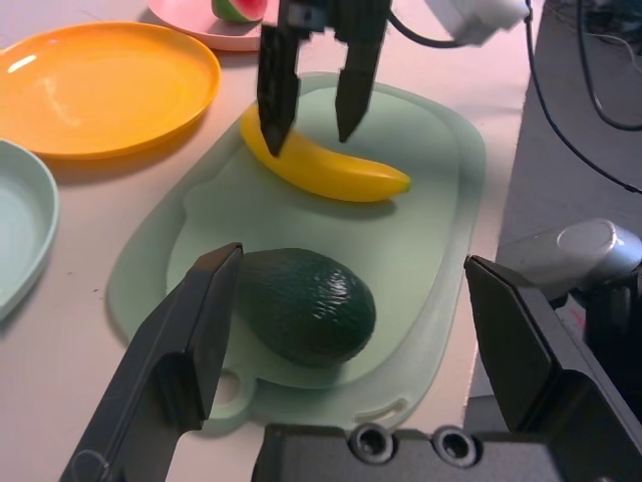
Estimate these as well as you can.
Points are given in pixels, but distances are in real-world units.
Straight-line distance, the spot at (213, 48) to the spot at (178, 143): 5.5 inches.
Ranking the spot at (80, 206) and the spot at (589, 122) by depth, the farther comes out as the spot at (589, 122).
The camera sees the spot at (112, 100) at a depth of 13.8 inches.
